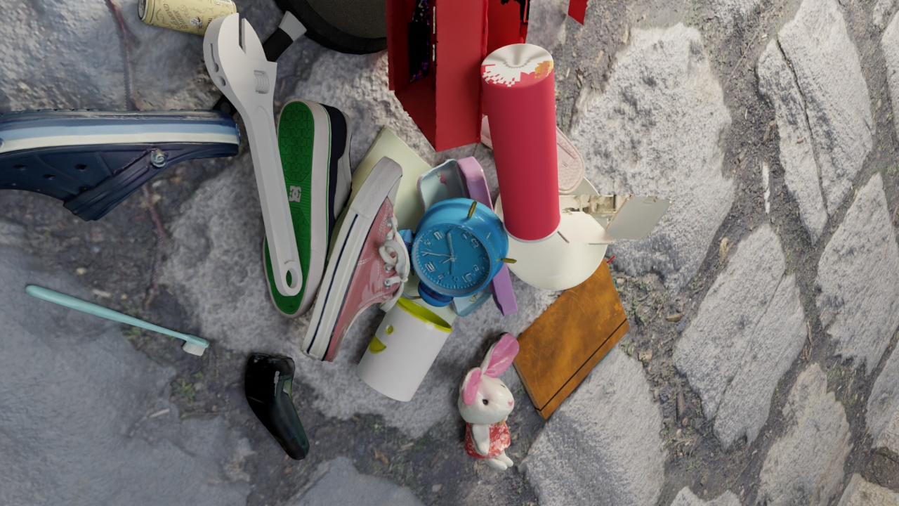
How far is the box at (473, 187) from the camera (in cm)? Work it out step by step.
Opposite edges: (464, 157), (503, 315)
Physical size across the view ~ 21.2 cm
Apparent size = sqrt((503 - 464)**2 + (315 - 157)**2) = 163 px
Focal length ~ 640 px
Depth = focal length * physical size / apparent size = 640 * 21.2 / 163 = 83.2 cm
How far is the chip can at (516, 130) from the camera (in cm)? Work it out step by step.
Opposite edges: (517, 43), (526, 240)
Physical size across the view ~ 20.6 cm
Apparent size = sqrt((526 - 517)**2 + (240 - 43)**2) = 197 px
Depth = focal length * physical size / apparent size = 640 * 20.6 / 197 = 66.9 cm
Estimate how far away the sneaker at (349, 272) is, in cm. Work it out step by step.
Opposite edges: (393, 159), (329, 361)
Physical size across the view ~ 23.6 cm
Apparent size = sqrt((393 - 329)**2 + (361 - 159)**2) = 212 px
Depth = focal length * physical size / apparent size = 640 * 23.6 / 212 = 71.2 cm
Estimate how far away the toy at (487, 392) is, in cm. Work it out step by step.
Opposite edges: (503, 333), (496, 469)
Physical size across the view ~ 19.6 cm
Apparent size = sqrt((503 - 496)**2 + (469 - 333)**2) = 136 px
Depth = focal length * physical size / apparent size = 640 * 19.6 / 136 = 92.2 cm
